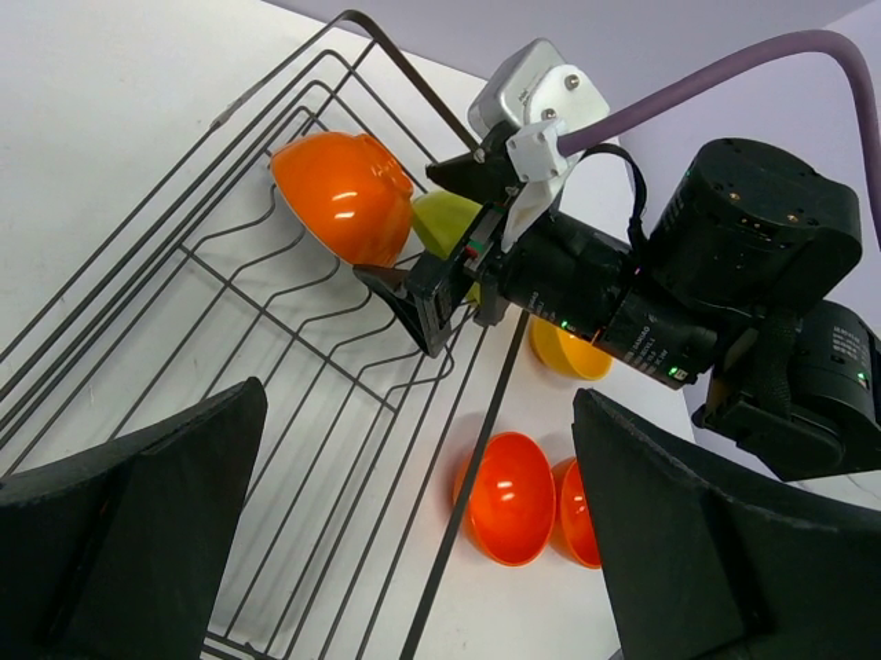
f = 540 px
Should the orange bowl near x=340, y=182 go down or up in the frame in order to reach the dish rack near x=209, y=289? Answer: down
Does the orange bowl near x=340, y=182 measure narrower than 62 millimeters? (Y/N) Answer: N
Identify the direction, left or right, in which the dish rack near x=209, y=289 must move to be horizontally centred in the picture. Answer: right
In this image, would the orange bowl near x=340, y=182 be right or left of the yellow bowl near x=560, y=351? Answer: left
Compared with the yellow bowl near x=560, y=351, is the dish rack near x=209, y=289 farther from the camera or closer to it? Answer: closer
If a person carried the yellow bowl near x=560, y=351 to the orange bowl near x=340, y=182, would they be moving it farther from the camera or closer to the camera? Answer: closer
